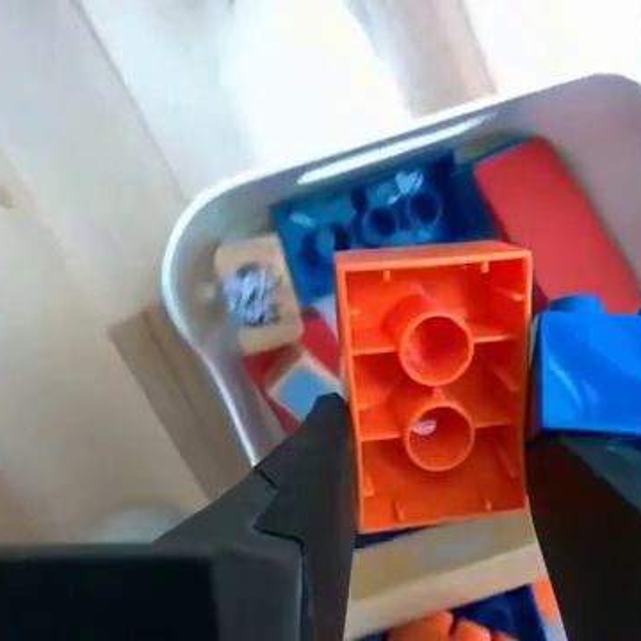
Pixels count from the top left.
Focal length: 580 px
Going straight to the orange block at (433, 300) from the red block at (547, 221), does the wrist move toward the image's right or left side? Format: JSON -> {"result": "left"}
Judging sizes from this photo as if everything were the same distance away, would you overestimate or underestimate the size of the red block at (547, 221) relative to the blue block at (638, 374)? Format: JSON -> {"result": "underestimate"}
Suppose the orange block at (433, 300) stays put and the red block at (547, 221) gets nudged toward it. Seen from the camera, does the red block at (547, 221) slide left or right? Format: JSON -> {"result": "left"}
If both were the same real size, which would look smaller in the photo: the orange block at (433, 300) or the red block at (547, 221)? Format: JSON -> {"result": "the red block"}
